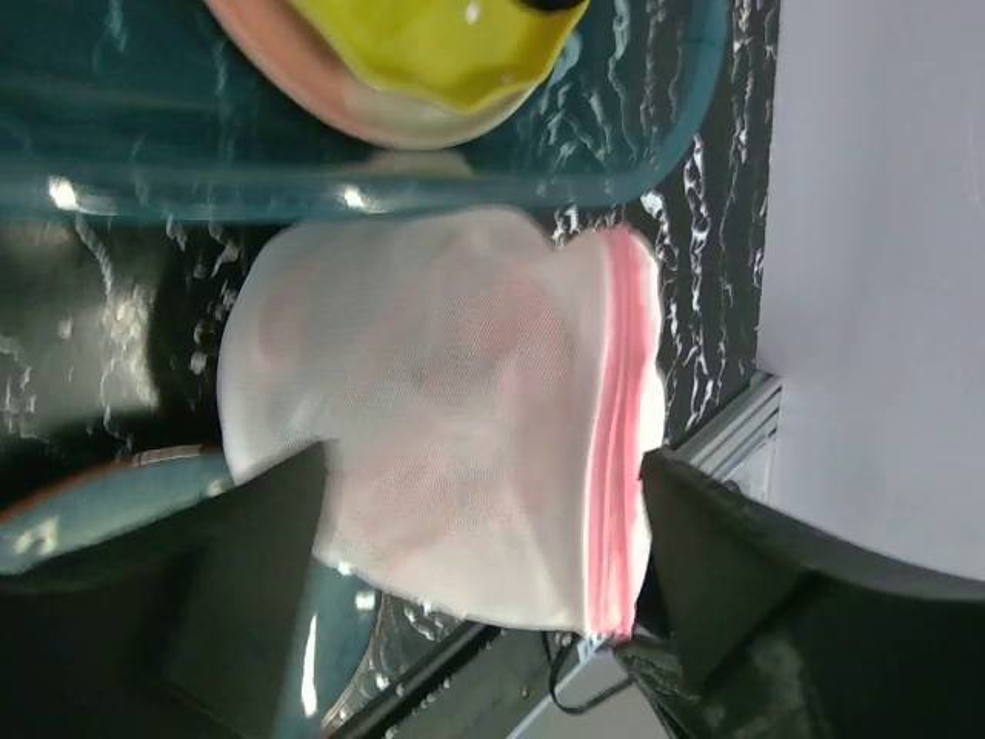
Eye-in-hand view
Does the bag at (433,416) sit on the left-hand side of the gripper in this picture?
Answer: yes
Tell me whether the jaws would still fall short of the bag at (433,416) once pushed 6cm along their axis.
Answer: no
